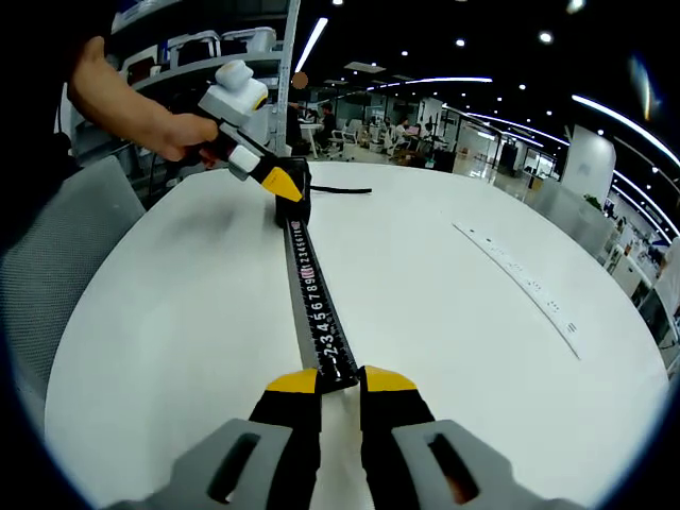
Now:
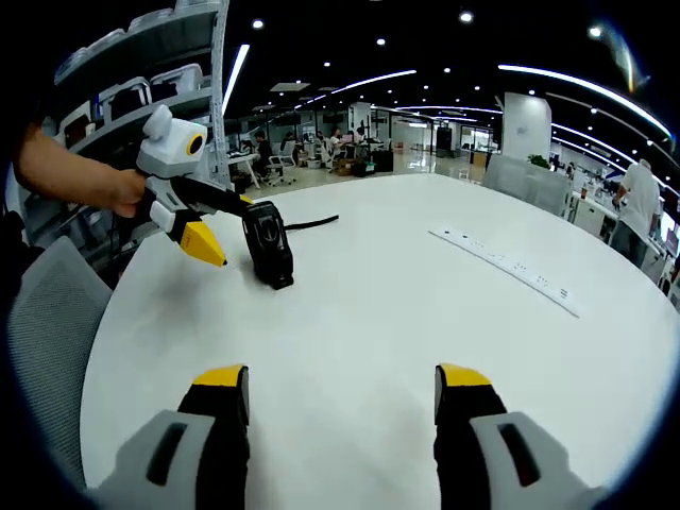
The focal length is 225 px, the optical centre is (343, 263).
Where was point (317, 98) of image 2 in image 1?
[390, 84]
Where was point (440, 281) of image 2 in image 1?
[445, 270]
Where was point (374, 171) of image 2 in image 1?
[432, 168]
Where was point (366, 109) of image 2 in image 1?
[437, 107]
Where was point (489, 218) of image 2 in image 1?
[522, 234]
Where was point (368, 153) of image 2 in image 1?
[430, 150]
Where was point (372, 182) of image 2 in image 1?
[421, 173]
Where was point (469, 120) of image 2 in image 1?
[536, 144]
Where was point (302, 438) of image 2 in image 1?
[247, 360]
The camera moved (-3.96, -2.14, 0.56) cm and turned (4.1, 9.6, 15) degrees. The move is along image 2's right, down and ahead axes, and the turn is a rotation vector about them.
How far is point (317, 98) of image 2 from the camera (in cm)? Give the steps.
In image 1: (390, 84)
Lens distortion: too large to triangulate
Depth ≈ 495.5 cm
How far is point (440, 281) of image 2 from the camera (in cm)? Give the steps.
In image 1: (445, 270)
Lens distortion: too large to triangulate
Depth ≈ 25.5 cm
